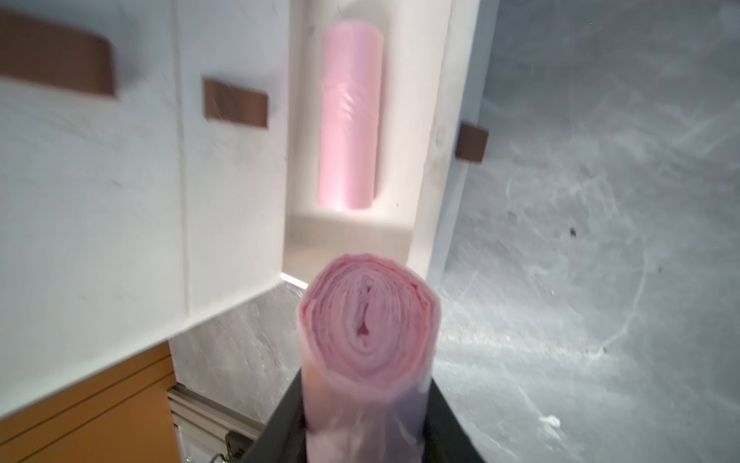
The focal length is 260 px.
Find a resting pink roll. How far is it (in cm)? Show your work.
Pixel: (350, 120)
Opposite edges: (321, 114), (379, 116)
Size in pixels = sqrt((379 - 321)^2 + (116 - 114)^2) = 58 px
Actual size: about 4.6 cm
Distance from the camera = focal length * actual size / size in pixels = 260 * 4.6 / 58 = 20.6 cm
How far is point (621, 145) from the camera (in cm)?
16.5
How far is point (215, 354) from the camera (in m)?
0.446
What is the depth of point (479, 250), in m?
0.215
